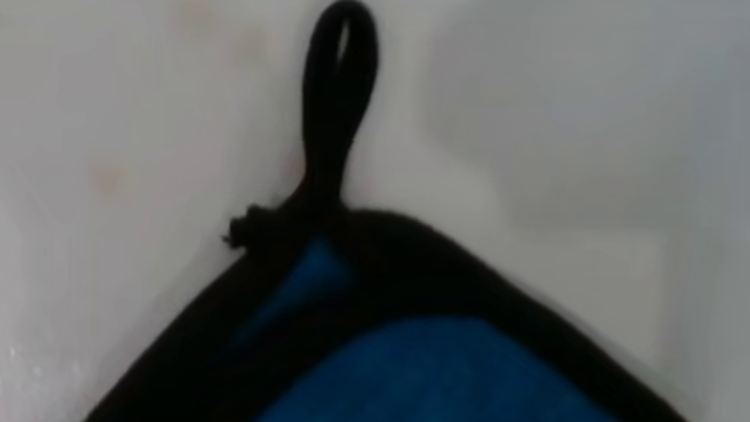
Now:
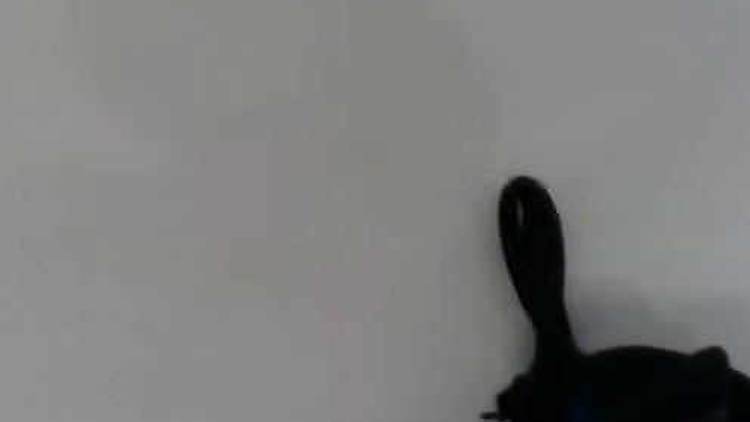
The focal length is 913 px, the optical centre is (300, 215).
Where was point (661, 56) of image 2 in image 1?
out of view
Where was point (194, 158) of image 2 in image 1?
out of view
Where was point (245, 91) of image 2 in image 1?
out of view
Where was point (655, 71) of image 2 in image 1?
out of view
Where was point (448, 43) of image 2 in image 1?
out of view
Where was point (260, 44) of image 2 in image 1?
out of view
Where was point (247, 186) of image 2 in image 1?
out of view
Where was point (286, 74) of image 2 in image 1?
out of view
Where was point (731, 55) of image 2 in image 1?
out of view
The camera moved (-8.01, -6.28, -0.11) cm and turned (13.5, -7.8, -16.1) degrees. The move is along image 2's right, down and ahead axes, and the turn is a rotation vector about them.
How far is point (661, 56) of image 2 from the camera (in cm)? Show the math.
Same point in image 1: out of view, so can't triangulate
Depth ≈ 22.7 cm
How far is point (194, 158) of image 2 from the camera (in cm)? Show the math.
Same point in image 1: out of view, so can't triangulate
Depth ≈ 22.3 cm
